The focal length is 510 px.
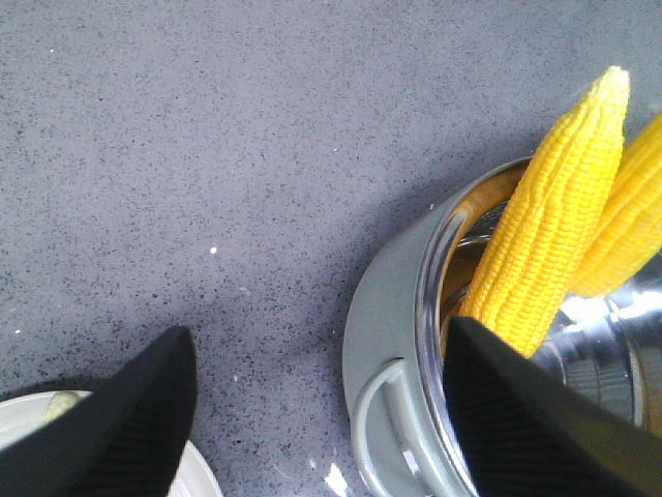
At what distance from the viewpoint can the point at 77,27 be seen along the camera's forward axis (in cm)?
42.5

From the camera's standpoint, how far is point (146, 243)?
373mm

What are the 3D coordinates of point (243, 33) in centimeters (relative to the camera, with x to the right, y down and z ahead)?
(-6.9, -17.8, 46.9)

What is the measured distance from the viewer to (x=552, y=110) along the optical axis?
538 mm

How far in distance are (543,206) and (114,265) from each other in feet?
0.91

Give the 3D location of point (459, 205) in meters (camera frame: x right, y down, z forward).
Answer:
(0.079, -0.013, 0.288)

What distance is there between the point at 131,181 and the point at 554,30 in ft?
1.63

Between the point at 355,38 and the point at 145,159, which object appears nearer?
the point at 145,159

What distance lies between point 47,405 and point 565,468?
30.4 centimetres

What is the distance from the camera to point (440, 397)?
24.8 centimetres

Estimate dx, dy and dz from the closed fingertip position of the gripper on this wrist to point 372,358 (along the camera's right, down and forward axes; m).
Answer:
(0.028, 0.040, 0.155)

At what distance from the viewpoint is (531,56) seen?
1.843 ft

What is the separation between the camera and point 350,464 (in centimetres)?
35.4

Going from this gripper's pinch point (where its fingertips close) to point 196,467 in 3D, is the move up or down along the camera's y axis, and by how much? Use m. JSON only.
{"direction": "down", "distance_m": 0.111}

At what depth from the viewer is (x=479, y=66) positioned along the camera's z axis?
536mm

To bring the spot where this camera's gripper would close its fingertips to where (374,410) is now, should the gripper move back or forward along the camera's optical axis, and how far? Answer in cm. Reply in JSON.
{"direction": "forward", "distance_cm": 14.3}

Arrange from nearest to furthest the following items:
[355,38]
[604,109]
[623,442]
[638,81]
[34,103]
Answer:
[623,442] < [604,109] < [34,103] < [355,38] < [638,81]

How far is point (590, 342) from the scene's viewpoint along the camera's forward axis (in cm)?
38.8

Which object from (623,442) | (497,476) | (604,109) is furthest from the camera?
(604,109)

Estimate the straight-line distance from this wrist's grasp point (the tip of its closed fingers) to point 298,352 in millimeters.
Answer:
261

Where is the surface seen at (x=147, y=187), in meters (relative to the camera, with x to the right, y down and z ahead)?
(-0.130, -0.031, 0.389)

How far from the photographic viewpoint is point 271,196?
0.41 meters

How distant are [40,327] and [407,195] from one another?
0.971 feet

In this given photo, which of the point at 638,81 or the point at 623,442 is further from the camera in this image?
the point at 638,81

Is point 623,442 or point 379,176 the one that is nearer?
point 623,442

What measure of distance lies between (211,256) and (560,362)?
271mm

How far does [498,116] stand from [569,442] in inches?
19.26
